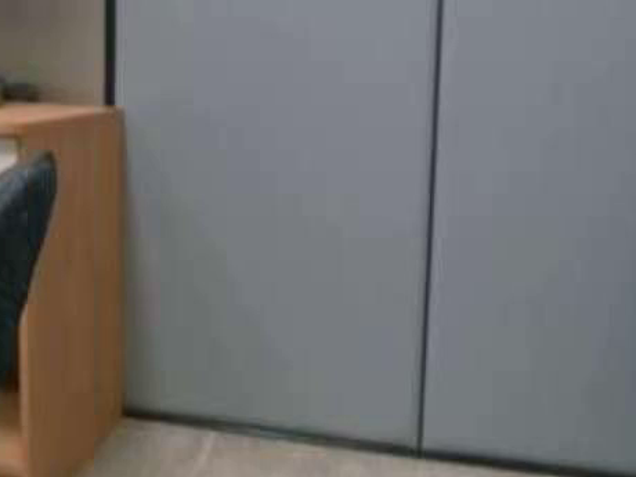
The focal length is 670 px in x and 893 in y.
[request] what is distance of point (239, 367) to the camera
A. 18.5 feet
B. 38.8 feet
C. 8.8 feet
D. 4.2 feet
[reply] D
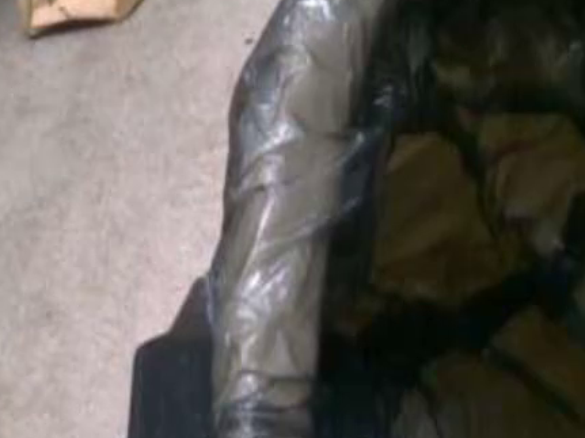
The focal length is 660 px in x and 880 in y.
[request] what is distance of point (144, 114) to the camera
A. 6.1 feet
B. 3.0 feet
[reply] B
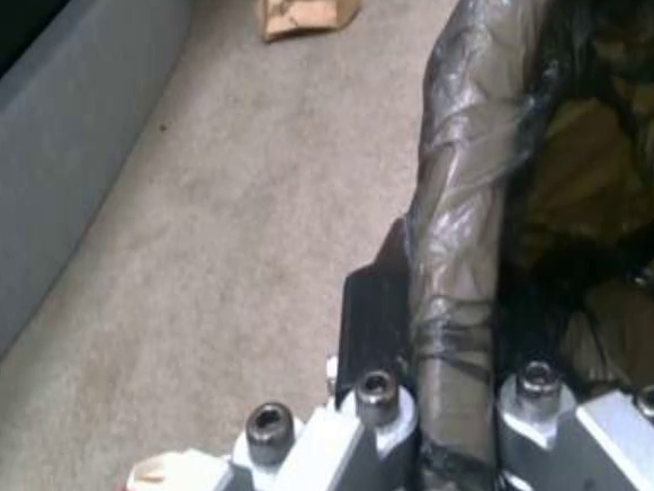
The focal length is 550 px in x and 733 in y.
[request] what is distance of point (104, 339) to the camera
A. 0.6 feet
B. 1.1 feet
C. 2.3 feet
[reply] C
